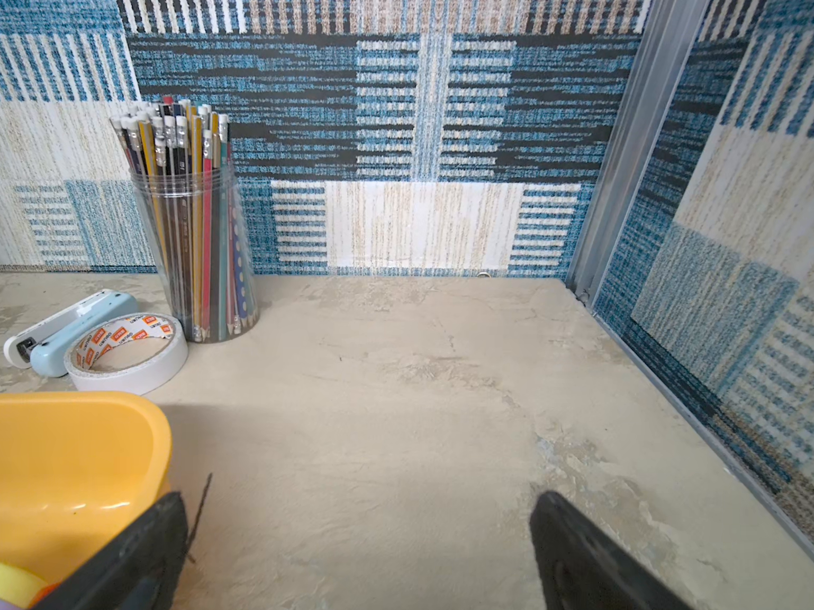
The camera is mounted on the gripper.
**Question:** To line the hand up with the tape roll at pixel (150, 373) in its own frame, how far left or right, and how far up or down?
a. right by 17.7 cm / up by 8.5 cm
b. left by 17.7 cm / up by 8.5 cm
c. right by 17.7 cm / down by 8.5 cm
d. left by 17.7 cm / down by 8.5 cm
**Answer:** d

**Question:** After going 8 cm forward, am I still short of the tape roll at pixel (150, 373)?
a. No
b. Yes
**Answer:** b

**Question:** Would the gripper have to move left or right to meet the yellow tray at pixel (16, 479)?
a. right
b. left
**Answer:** b

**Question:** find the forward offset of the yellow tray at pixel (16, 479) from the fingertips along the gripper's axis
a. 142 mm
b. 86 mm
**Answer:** b

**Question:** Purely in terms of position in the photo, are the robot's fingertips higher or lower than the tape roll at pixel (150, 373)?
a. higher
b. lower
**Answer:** b

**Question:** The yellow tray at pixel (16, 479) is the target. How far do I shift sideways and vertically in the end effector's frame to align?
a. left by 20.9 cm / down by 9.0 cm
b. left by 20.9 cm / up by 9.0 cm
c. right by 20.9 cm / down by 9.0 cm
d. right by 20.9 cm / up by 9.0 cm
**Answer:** a

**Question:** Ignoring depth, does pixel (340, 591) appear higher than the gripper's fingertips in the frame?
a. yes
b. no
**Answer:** b

